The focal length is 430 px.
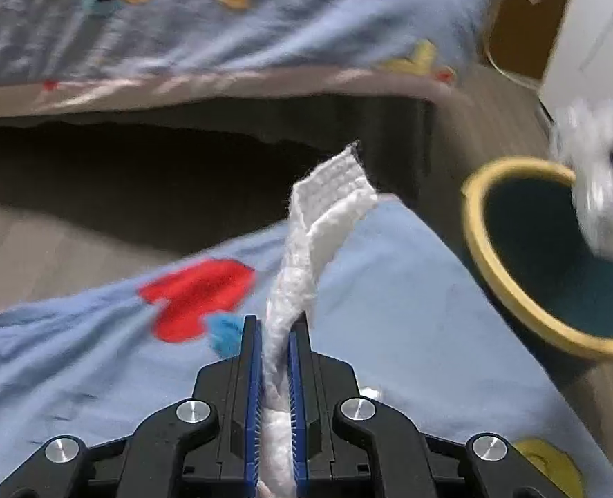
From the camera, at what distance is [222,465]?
67 mm

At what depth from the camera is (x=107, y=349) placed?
0.276 metres

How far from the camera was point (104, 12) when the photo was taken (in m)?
0.473

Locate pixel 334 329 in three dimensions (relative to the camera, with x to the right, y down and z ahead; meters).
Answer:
(0.022, 0.061, 0.321)

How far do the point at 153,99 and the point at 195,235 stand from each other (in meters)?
0.243

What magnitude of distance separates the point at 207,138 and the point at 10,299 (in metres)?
0.504

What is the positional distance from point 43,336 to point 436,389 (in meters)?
0.293

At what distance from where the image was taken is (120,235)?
0.653 meters

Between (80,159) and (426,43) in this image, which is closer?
(426,43)

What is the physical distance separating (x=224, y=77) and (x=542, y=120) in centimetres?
101.9

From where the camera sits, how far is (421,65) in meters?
0.380

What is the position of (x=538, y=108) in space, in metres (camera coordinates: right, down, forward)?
(0.714, -0.413, 1.109)

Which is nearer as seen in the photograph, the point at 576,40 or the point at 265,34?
the point at 265,34

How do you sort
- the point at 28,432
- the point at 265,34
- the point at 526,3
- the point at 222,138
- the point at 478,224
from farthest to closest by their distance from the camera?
the point at 526,3
the point at 222,138
the point at 265,34
the point at 478,224
the point at 28,432

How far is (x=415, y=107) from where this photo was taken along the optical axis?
0.543 meters

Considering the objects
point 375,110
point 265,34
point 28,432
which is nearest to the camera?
point 28,432

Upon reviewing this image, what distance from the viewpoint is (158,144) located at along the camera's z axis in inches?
32.10

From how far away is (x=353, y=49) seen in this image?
0.400m

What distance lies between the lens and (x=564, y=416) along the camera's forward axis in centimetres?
27.5

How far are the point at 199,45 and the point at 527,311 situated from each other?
0.462m

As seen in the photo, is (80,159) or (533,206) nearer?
(533,206)

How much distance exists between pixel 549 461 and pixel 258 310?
0.257 m

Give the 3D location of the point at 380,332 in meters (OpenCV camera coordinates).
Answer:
(0.057, 0.065, 0.321)
